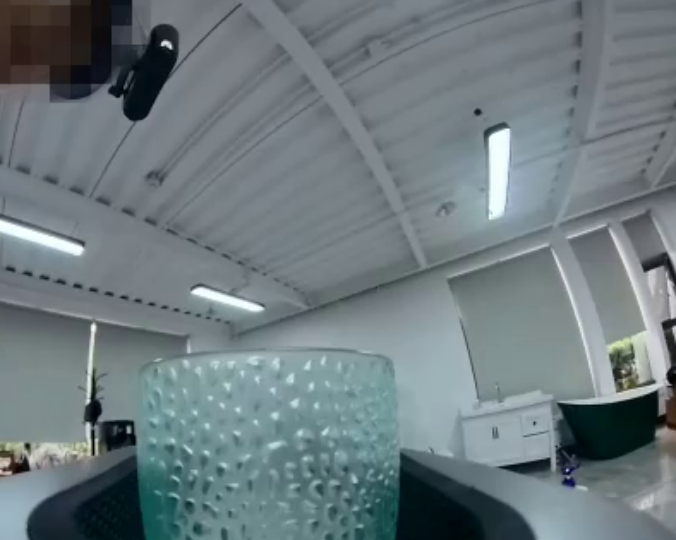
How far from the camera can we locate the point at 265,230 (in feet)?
8.344

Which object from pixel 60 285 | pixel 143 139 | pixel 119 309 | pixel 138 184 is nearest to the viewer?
pixel 143 139

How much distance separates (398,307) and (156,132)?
3434 mm

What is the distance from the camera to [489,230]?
132.88 inches

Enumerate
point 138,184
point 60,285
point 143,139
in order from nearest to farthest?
point 143,139, point 138,184, point 60,285

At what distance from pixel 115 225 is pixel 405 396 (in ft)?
12.526

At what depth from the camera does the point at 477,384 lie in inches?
117.56

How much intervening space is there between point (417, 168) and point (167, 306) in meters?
3.814

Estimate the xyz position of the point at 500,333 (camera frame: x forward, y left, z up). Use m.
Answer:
(3.128, -2.085, -0.712)

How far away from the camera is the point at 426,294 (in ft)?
12.078

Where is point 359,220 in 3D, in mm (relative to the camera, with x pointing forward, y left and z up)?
(2767, -226, 514)

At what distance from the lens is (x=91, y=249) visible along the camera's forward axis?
193.6 cm

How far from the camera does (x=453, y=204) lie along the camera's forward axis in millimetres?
2234

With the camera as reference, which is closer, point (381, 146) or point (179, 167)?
point (179, 167)

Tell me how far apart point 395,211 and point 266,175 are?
3.953 ft

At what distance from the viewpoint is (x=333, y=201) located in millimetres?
2441

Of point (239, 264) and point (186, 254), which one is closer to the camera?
point (186, 254)

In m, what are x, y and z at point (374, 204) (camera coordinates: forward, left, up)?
(2.603, -0.365, 0.632)

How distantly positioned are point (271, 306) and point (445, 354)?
9.309ft

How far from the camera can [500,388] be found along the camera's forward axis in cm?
287.0

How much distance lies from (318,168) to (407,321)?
2.445 metres

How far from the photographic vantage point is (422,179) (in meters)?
2.412

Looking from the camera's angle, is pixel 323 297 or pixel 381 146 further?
pixel 323 297
